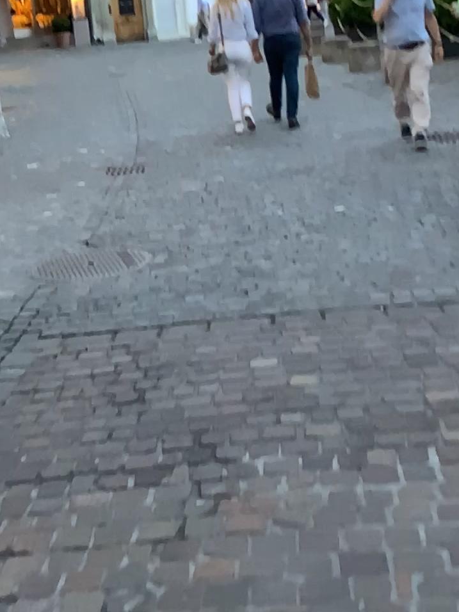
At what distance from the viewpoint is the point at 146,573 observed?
2479 mm

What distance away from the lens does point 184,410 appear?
135 inches

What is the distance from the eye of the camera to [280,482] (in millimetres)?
2845

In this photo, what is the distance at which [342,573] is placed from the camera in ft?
7.83

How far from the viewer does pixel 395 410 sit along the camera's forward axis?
3.24m

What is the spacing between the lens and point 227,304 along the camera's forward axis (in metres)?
4.51

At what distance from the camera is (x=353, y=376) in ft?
11.6

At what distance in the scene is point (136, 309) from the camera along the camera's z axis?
4.59m
